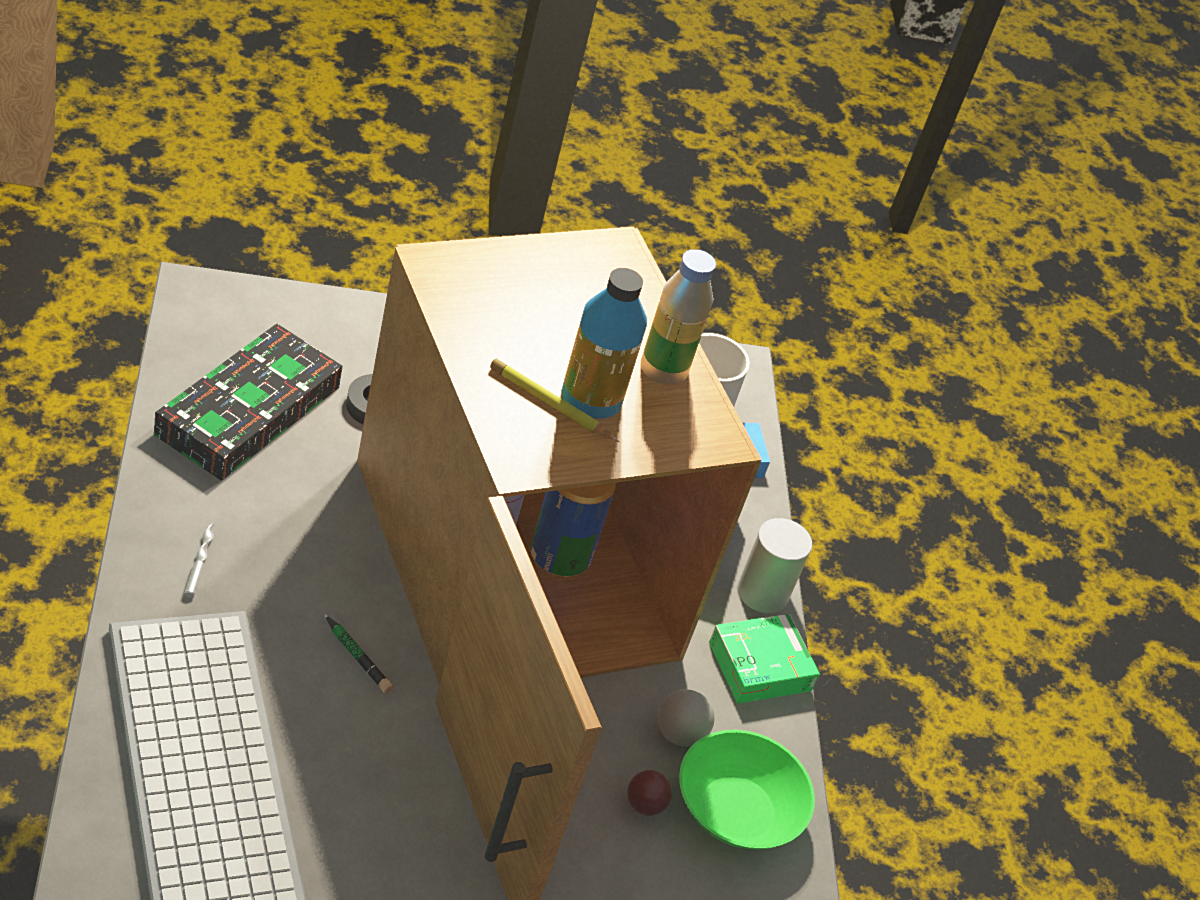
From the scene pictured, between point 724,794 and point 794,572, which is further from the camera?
point 794,572

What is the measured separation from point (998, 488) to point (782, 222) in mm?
744

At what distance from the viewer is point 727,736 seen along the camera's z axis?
1886 mm

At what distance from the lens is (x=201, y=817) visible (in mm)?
1722

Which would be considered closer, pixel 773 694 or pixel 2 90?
pixel 773 694

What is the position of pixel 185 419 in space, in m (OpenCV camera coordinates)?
(-0.429, -0.032, 2.019)

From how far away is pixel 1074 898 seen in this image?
2.892 metres

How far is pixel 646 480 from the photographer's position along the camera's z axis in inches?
78.82

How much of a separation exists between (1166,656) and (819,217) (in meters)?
1.153

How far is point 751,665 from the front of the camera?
6.429ft

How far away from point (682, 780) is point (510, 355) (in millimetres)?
430

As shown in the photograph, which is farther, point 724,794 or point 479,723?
point 724,794

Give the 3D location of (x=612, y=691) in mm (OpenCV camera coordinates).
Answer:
(12, 240, 1938)

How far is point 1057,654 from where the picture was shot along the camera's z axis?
3226 mm

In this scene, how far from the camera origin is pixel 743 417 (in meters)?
2.253

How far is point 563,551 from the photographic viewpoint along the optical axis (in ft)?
6.519

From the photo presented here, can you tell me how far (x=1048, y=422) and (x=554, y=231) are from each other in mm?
992
